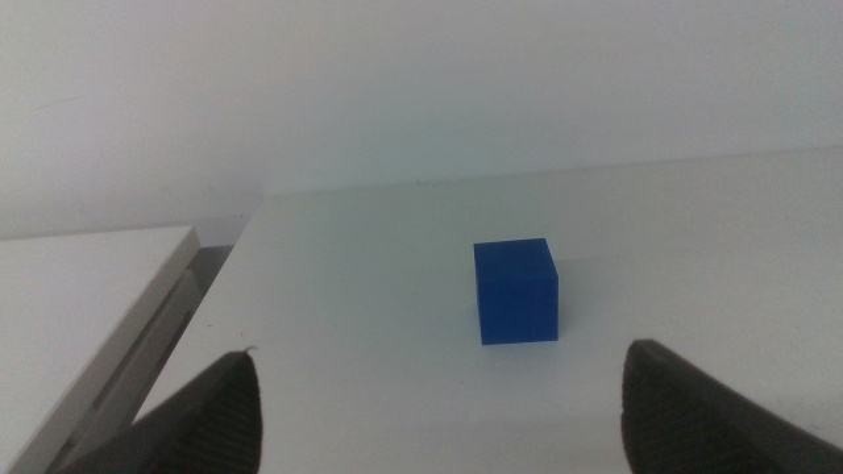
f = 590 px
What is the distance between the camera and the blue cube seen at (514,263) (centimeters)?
roughly 38.3 cm

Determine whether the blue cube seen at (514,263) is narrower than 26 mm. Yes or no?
no

